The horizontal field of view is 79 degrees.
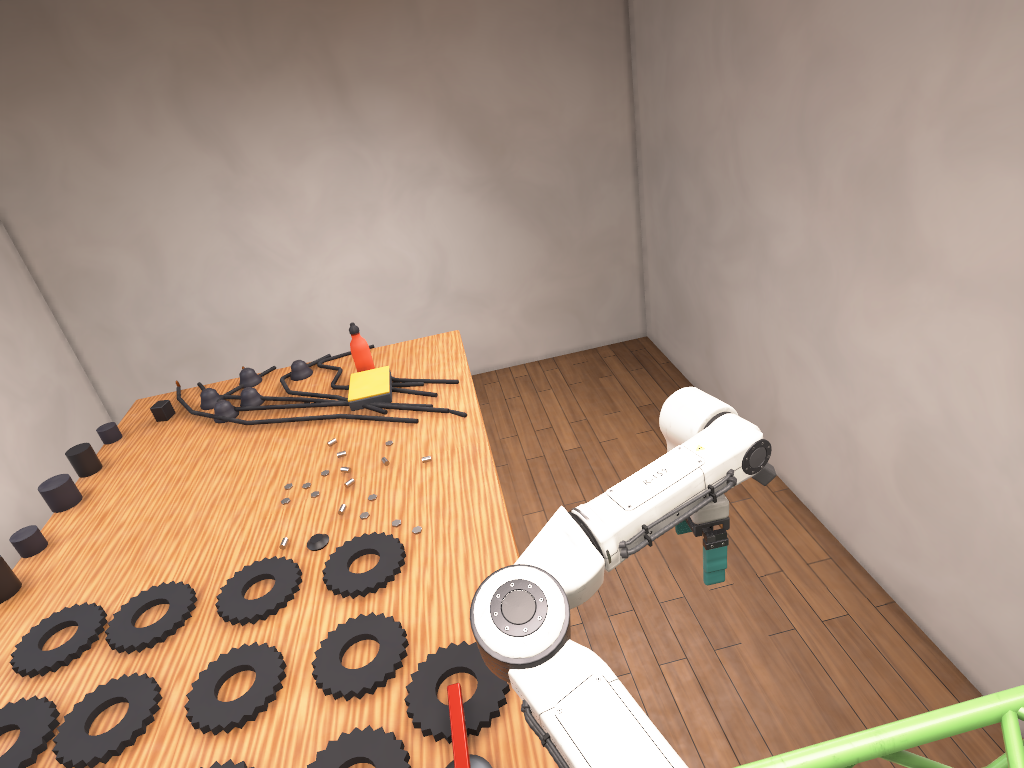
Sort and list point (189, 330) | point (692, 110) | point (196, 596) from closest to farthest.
point (196, 596), point (692, 110), point (189, 330)

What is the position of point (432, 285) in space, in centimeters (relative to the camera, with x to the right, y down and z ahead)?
(-44.4, -55.1, 349.3)

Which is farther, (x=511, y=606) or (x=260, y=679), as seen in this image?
(x=260, y=679)

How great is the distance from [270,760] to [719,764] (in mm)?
1180

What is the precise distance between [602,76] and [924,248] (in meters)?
2.087

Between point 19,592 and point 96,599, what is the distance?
0.802 ft

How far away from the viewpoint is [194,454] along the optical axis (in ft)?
6.596

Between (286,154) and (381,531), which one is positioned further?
(286,154)

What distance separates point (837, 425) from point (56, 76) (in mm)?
3503

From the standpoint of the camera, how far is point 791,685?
1.805 meters

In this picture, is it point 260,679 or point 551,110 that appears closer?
point 260,679

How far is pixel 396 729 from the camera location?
1.082 m

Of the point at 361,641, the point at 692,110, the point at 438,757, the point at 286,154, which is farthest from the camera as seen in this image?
the point at 286,154

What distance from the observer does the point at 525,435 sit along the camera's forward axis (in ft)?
10.296

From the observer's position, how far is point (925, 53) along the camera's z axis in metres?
1.422

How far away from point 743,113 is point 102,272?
306.8 centimetres

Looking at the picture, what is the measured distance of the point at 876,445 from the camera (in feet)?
6.262

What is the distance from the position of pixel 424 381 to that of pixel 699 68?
64.90 inches

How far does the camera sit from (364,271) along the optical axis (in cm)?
339.0

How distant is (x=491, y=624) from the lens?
592 mm

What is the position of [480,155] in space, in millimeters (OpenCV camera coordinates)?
(-162, -1178, 3222)

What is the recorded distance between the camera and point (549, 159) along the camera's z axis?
3.292 metres

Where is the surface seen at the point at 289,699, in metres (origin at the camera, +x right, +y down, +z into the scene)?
(-0.416, 0.589, 1.168)
